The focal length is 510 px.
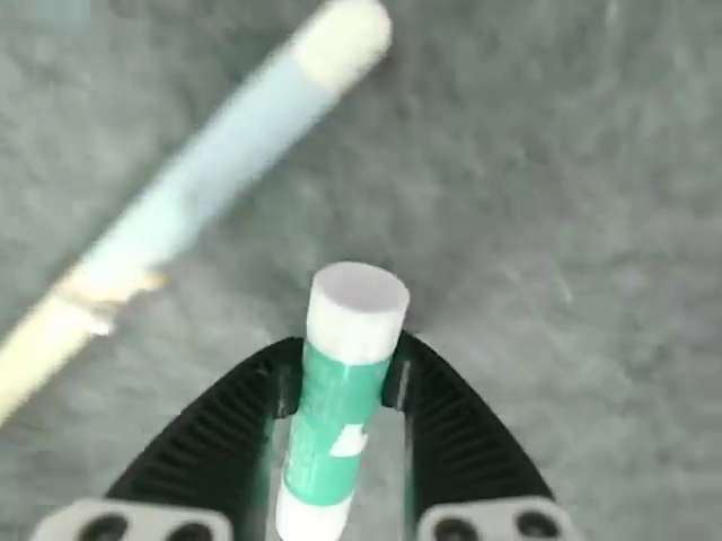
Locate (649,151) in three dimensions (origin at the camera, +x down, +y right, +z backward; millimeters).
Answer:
(-24, 57, -105)

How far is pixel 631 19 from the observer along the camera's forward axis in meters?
0.09

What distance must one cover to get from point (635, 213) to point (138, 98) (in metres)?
0.10

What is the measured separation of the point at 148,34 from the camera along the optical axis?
0.286 feet

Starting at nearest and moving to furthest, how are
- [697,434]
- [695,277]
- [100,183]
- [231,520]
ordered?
1. [231,520]
2. [100,183]
3. [695,277]
4. [697,434]

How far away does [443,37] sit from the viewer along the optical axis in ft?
0.30

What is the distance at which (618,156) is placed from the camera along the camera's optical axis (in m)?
0.10

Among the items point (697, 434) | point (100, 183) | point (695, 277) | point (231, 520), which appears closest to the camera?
point (231, 520)

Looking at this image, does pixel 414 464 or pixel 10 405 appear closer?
pixel 414 464

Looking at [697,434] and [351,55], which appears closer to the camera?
[351,55]

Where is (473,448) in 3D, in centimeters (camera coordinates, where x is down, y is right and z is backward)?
(3.2, 1.8, -9.1)

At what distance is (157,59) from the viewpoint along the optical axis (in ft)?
0.29

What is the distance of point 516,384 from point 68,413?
11.9 cm

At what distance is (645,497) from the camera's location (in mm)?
176

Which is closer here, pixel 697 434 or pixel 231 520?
pixel 231 520

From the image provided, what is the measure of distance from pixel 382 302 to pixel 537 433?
0.264 feet

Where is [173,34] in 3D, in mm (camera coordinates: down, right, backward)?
(-41, -34, -87)

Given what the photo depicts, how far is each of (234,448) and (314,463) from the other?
37 millimetres

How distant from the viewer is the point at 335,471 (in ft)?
0.41

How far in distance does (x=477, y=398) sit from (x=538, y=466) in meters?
0.08

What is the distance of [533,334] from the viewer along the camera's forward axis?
13.0 centimetres

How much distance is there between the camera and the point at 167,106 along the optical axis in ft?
0.31

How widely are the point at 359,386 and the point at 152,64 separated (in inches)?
2.89
